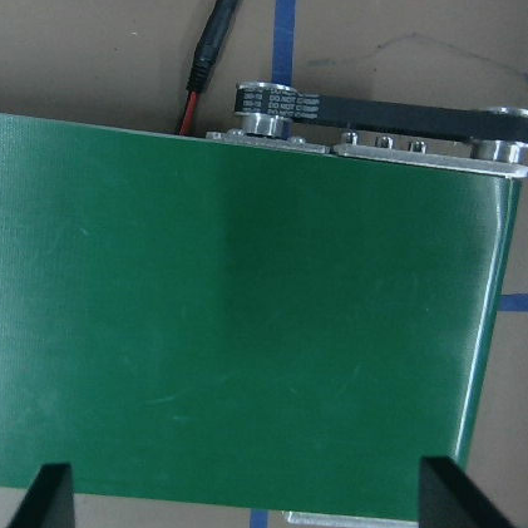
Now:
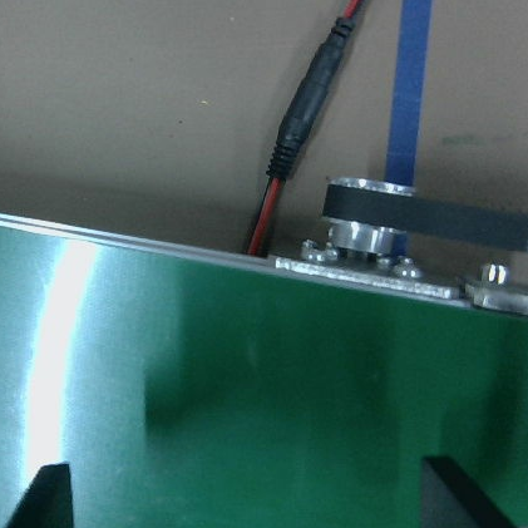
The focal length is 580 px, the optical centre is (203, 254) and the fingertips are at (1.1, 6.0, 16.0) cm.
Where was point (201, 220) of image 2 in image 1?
[137, 125]
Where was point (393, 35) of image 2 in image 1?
out of view
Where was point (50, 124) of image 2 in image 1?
[6, 51]
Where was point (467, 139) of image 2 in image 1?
[325, 62]
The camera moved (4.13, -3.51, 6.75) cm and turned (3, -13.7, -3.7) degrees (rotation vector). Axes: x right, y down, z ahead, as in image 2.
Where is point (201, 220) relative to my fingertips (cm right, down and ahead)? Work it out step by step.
Same point in image 1: (137, 125)
Lens distortion: small
With the camera's turn undone = (137, 125) rotated by (-3, 13.7, 3.7) degrees = (284, 157)
Disparity in x = 284 - 201 = 83 px
Pixels from centre = 284 - 203 = 81 px
Depth = (focal length * move right - pixels from centre * move ahead) / disparity = (580 * 4.13 - 81 * 6.75) / 83 = (2395.4 - 546.75) / 83 = 1848.65 / 83 = 22.3 cm
Right of the camera = (x - centre x) * depth / focal length = (201 - 203) * 22.3 / 580 = -0.1 cm
Down from the camera = (y - centre y) * depth / focal length = (220 - 254) * 22.3 / 580 = -1.3 cm
Offset = (right, down, depth) - fingertips = (-0.1, -1.3, 22.3) - (1.1, 6.0, 16.0) = (-1.2, -7.3, 6.3) cm
Between the fingers? no
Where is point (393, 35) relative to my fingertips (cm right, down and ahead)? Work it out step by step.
Same point in image 1: out of view, so can't triangulate
Estimated depth: about 20.8 cm
Right of the camera = (x - centre x) * depth / focal length = (393 - 203) * 20.8 / 580 = 6.8 cm
Down from the camera = (y - centre y) * depth / focal length = (35 - 254) * 20.8 / 580 = -7.9 cm
Offset = (right, down, depth) - fingertips = (6.8, -7.9, 20.8) - (1.1, 6.0, 16.0) = (5.7, -13.9, 4.8) cm
Between the fingers? no
